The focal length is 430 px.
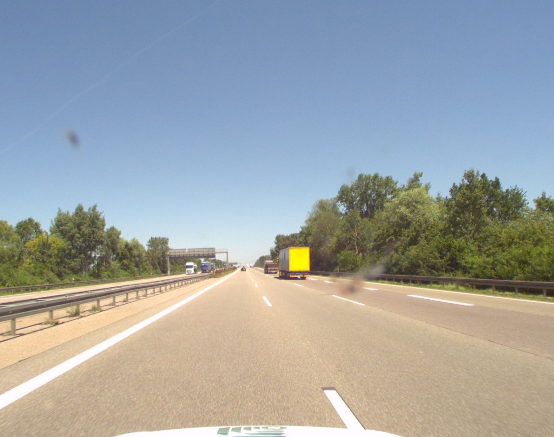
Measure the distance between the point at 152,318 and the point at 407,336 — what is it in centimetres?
756

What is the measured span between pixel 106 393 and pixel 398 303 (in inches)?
570

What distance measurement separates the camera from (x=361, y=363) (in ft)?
21.8

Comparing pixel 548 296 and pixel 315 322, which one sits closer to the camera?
pixel 315 322

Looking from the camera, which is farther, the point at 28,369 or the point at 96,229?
the point at 96,229

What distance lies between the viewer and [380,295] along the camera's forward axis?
22083mm

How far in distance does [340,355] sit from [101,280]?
7150 cm

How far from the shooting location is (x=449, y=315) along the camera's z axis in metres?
13.1

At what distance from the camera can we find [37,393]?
4865 millimetres

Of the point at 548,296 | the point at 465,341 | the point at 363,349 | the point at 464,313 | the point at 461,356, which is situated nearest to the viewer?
the point at 461,356

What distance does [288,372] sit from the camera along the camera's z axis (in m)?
6.01

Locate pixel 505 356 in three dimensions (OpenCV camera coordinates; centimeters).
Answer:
(372, 227, 714)

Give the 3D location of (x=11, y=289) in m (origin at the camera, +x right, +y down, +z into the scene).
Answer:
(-28.23, 7.47, 42.93)

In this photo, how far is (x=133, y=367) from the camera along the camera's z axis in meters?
6.34

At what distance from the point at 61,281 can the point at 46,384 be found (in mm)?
64313

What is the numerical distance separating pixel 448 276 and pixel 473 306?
58.6ft

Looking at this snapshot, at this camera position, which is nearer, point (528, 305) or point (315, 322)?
point (315, 322)

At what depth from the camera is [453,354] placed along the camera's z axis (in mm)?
7340

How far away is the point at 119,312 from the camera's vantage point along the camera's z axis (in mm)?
14743

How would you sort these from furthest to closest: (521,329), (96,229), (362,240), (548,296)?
(96,229), (362,240), (548,296), (521,329)

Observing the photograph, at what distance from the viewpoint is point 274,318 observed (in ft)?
40.8

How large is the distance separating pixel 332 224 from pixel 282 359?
74357mm

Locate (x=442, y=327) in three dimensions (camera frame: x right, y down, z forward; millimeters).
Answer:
(3969, 2655, 10488)
